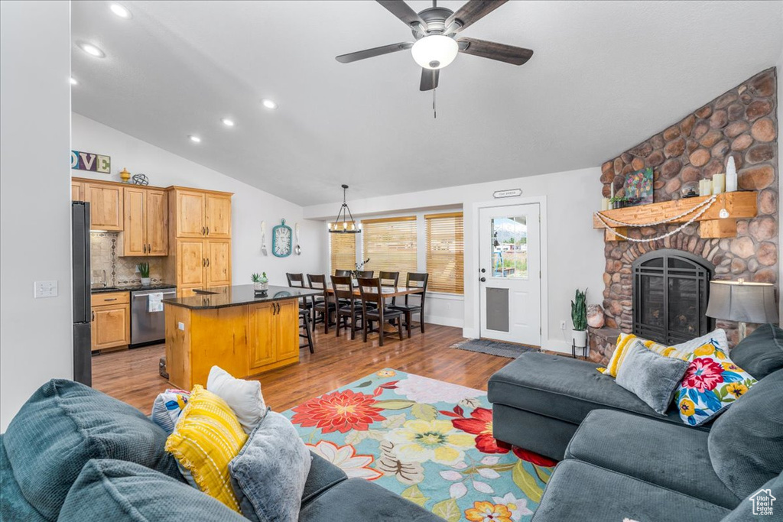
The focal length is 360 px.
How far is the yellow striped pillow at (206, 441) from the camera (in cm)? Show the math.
Edge pixels: (197, 385), (240, 513)
True span: about 39.9 cm
Span in pixels = sqrt((240 - 197)^2 + (513 - 385)^2) = 135 px
Distance = focal length * true span / span in pixels = 360 * 39.9 / 135 = 106.4 cm
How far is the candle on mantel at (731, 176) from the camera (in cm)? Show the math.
Edge pixels: (731, 155), (731, 191)
True span: about 27.6 cm
Span in pixels = 191 - 155 = 36 px
Distance = focal length * true span / span in pixels = 360 * 27.6 / 36 = 276.0 cm
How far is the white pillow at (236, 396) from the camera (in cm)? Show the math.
Edge pixels: (212, 366), (261, 420)
True span: about 28.6 cm
Span in pixels = sqrt((261 - 212)^2 + (420 - 366)^2) = 73 px
Distance = focal length * true span / span in pixels = 360 * 28.6 / 73 = 141.0 cm
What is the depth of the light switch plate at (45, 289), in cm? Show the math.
Edge pixels: (33, 289), (58, 289)
True span: about 16.4 cm
Span in pixels = 58 - 33 = 25 px
Distance = focal length * true span / span in pixels = 360 * 16.4 / 25 = 236.2 cm
